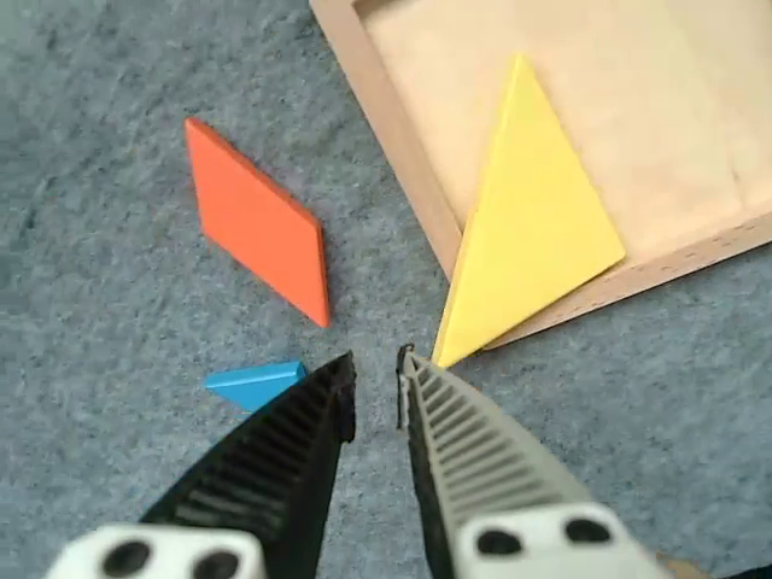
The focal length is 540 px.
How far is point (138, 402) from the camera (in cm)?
20.0
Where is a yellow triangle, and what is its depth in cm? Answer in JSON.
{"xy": [531, 230], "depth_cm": 15.8}
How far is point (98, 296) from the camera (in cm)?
18.5
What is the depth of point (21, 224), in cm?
17.7
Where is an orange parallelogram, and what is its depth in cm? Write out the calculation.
Position in the image: (259, 222)
Edges: (230, 253), (284, 189)
Span in the image = √((284 − 230)² + (253 − 189)²) = 84 px
Real span ≈ 2.6 cm
Depth = focal length × real span / span in the image = 540 × 2.6 / 84 = 16.7 cm
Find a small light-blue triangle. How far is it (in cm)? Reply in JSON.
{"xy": [256, 384], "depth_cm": 18.5}
